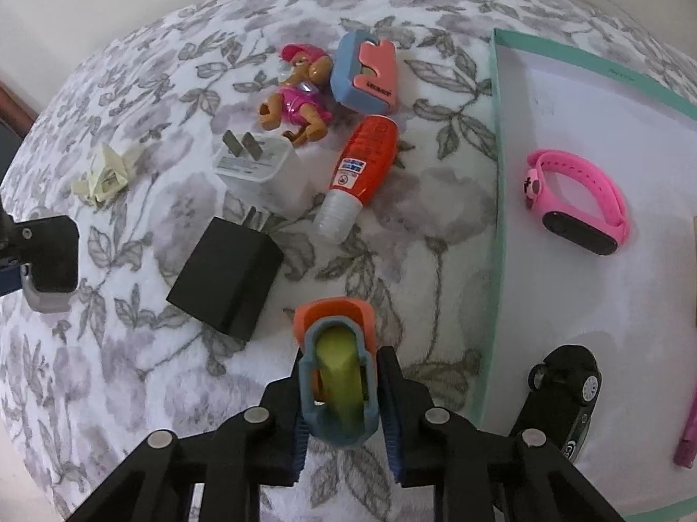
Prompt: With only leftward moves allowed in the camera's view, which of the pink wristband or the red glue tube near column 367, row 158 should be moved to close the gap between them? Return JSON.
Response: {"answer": "the pink wristband"}

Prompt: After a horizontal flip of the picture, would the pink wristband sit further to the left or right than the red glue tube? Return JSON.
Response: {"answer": "left"}

